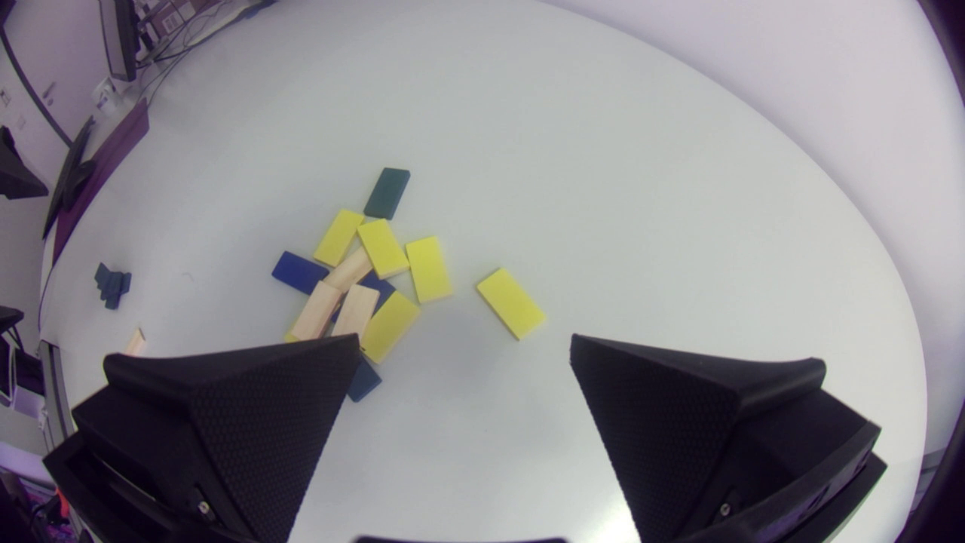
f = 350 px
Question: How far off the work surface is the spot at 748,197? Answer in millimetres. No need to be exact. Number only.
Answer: 0

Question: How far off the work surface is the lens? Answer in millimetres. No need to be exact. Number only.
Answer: 197

